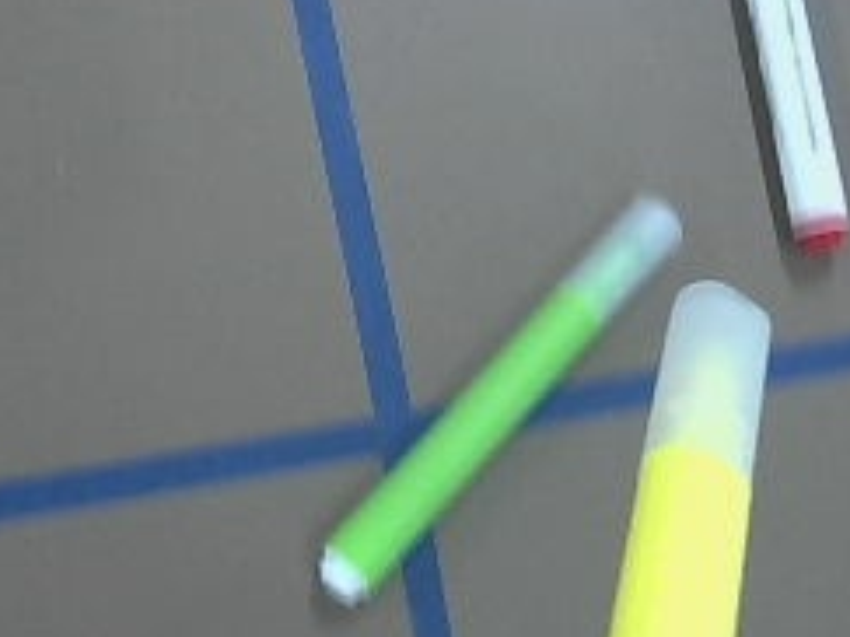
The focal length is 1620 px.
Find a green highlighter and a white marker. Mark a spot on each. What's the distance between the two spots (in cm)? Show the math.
Green highlighter: at (638, 243), depth ≈ 43.6 cm
White marker: at (809, 173), depth ≈ 44.4 cm
Difference across the image ≈ 5.2 cm
Depth difference = 44.4 - 43.6 = 0.8 cm
Total distance = √(difference across the image² + depth difference²) = √(5.2² + 0.8²) = 5.3 cm
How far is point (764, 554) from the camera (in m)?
0.436
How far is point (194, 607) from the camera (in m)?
0.413
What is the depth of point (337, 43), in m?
0.440
